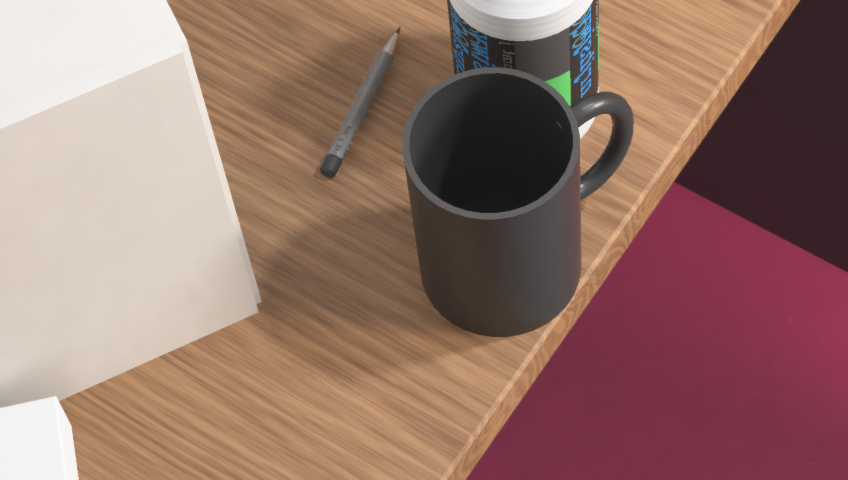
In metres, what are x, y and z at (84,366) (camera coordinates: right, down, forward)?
(-0.155, 0.058, 1.012)

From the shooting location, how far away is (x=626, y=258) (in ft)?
6.560

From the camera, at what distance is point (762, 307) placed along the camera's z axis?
6.452 ft

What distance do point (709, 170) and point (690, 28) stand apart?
2.901 ft

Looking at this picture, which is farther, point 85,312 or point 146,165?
point 85,312

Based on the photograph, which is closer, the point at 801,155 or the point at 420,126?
the point at 420,126

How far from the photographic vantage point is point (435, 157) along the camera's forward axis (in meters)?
1.004

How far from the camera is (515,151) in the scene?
1022mm

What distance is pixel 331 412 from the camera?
1.016 meters

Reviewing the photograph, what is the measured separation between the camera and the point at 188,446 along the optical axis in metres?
1.012

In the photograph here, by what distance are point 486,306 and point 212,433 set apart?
13.9 centimetres

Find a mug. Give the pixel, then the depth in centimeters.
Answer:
(497,168), 103.7 centimeters

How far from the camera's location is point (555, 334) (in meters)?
1.040

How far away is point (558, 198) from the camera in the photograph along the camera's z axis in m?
0.941

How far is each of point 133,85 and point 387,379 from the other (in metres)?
0.229

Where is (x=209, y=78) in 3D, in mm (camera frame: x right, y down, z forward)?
(-107, -81, 1109)

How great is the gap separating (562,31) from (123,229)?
214 millimetres

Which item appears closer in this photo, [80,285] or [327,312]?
[80,285]
